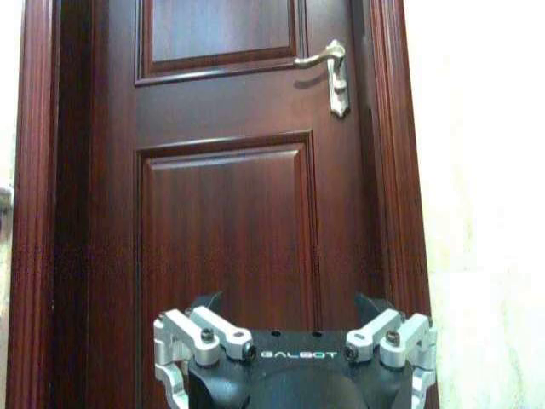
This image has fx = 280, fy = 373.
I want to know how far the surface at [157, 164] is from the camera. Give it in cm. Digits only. 70.0
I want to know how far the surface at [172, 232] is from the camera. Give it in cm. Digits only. 68.3
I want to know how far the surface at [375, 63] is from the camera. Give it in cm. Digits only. 57.6
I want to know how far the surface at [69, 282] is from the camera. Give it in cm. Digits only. 62.7
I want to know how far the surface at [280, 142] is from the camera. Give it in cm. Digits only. 68.2
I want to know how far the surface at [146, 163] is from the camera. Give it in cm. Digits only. 70.1
